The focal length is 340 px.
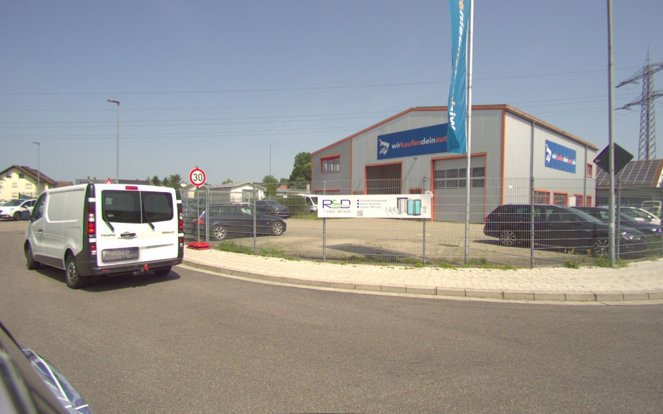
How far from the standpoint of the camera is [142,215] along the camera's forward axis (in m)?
8.47

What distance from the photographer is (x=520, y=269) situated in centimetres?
771

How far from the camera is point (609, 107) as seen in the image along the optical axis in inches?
315

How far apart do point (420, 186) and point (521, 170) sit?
6900 mm

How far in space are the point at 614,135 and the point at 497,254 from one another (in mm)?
3940

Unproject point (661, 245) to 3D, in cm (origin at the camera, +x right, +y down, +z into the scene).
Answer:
(926, 106, 951)

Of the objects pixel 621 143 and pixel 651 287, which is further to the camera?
pixel 621 143

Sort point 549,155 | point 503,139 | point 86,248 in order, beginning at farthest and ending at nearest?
point 549,155 → point 503,139 → point 86,248

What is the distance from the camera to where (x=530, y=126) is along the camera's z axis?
24.7 metres

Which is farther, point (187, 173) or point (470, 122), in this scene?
point (187, 173)

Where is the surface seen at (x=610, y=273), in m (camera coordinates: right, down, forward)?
(6.07, 1.40, 7.36)

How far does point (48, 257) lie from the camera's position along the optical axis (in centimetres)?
714

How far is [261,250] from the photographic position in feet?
35.6

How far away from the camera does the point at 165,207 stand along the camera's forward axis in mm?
7788

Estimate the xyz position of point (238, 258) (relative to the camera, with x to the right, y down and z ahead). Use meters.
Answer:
(-2.46, 1.43, 9.65)

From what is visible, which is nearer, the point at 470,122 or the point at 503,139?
the point at 470,122

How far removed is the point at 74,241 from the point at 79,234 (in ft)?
1.26

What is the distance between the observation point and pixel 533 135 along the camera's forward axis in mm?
24644

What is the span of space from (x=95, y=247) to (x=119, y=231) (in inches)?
16.9

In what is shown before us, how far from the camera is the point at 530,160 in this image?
24759mm

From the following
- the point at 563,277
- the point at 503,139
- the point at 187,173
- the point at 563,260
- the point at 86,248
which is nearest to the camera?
the point at 86,248

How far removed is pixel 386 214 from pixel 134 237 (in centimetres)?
535

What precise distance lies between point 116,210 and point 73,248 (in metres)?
1.32
